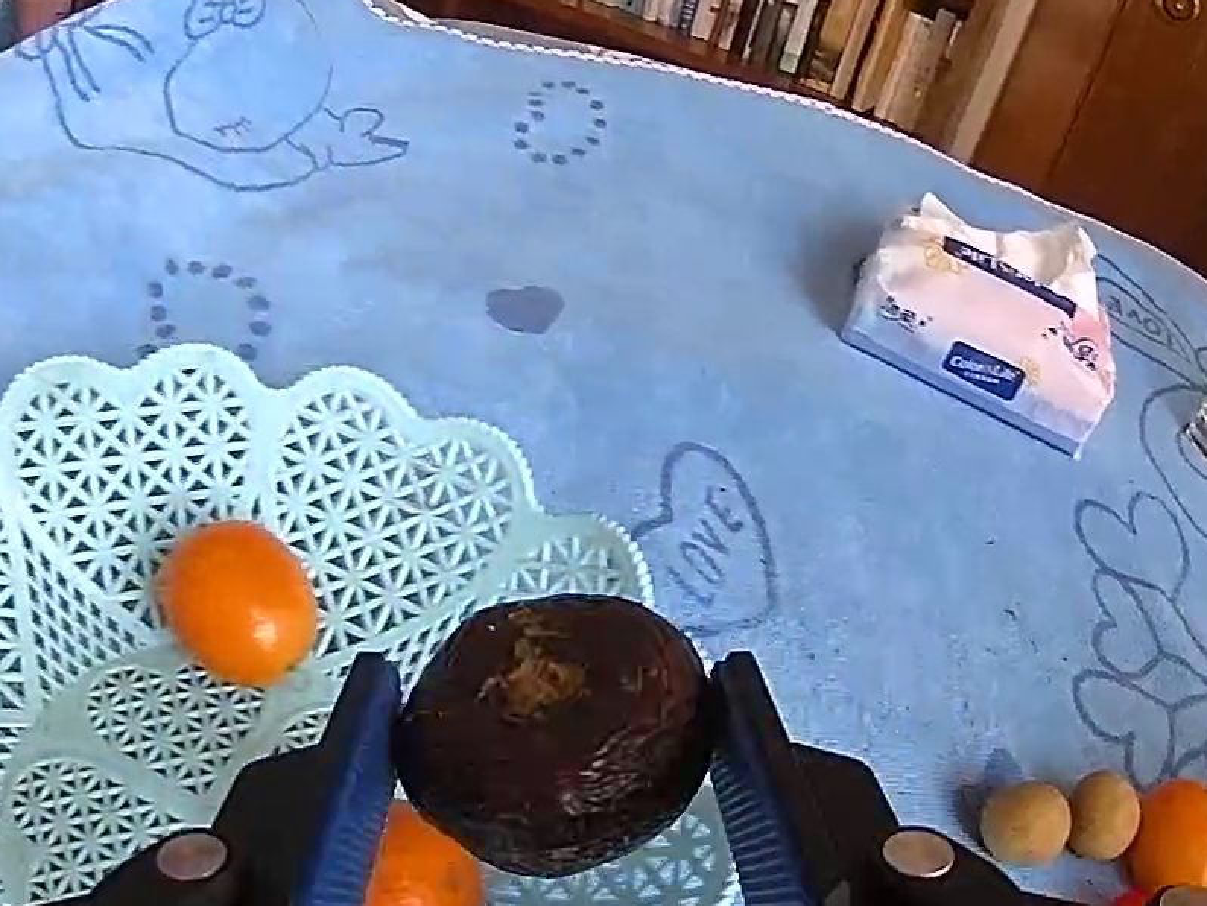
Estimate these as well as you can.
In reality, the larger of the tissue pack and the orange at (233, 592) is the tissue pack.
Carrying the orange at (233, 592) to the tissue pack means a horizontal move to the right in the frame.
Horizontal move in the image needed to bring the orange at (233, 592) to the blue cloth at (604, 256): right.
